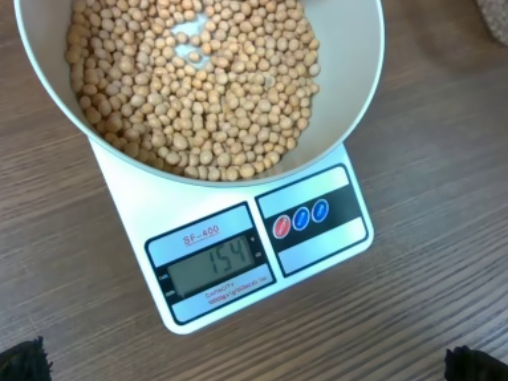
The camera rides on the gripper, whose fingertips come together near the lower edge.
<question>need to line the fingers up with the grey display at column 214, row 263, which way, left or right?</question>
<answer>left</answer>
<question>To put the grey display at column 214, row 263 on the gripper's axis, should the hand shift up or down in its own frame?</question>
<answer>down</answer>
